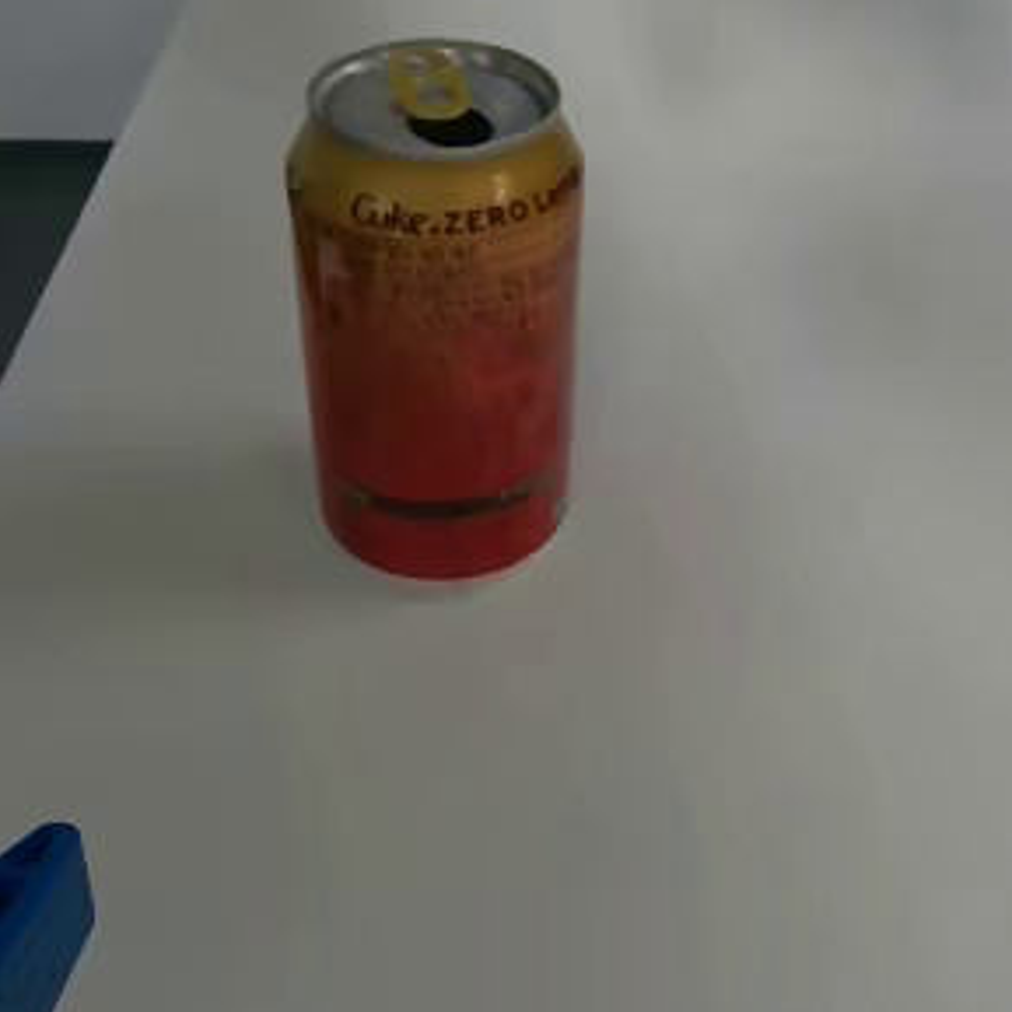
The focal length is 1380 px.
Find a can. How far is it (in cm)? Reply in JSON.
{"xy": [435, 225], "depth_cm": 28.2}
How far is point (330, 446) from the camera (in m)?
0.33
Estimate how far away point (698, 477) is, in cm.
39.0
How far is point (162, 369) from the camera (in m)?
0.41
